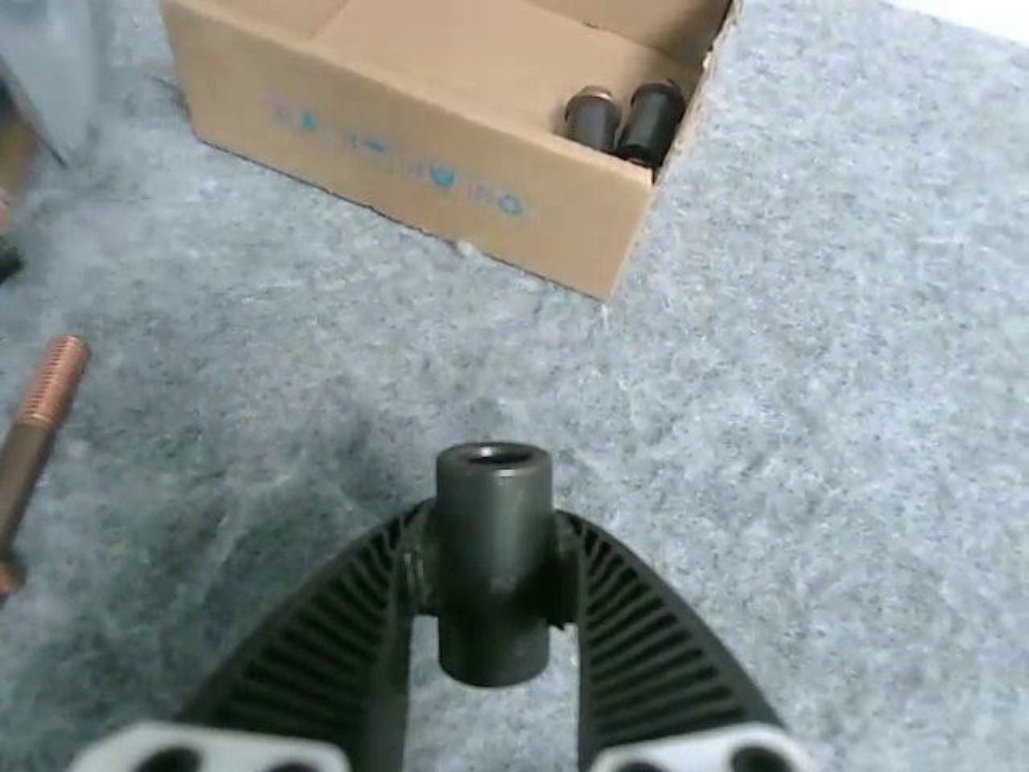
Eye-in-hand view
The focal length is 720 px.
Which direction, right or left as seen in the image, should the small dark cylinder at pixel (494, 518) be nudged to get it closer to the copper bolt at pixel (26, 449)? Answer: Left.
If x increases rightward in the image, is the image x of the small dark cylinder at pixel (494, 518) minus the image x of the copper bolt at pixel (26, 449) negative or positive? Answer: Positive.
